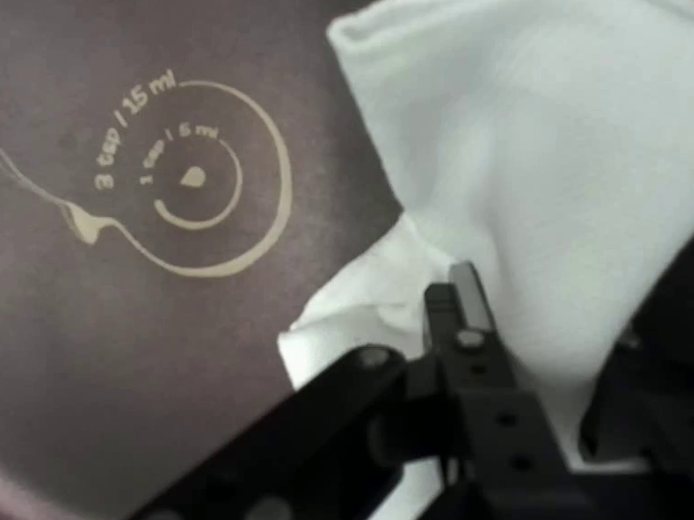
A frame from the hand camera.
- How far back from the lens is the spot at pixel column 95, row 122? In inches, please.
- About 8.1 inches
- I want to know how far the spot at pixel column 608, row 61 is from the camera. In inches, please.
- About 5.0 inches
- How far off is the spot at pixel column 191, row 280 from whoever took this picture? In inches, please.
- About 8.2 inches
